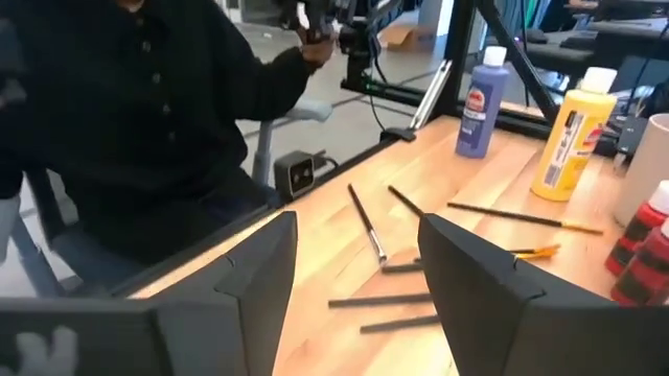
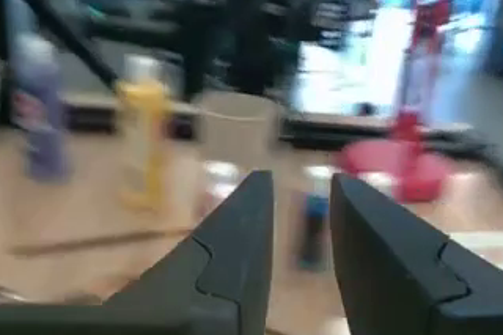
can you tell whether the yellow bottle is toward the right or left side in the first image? Right.
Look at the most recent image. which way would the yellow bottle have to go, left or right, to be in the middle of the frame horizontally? Right.
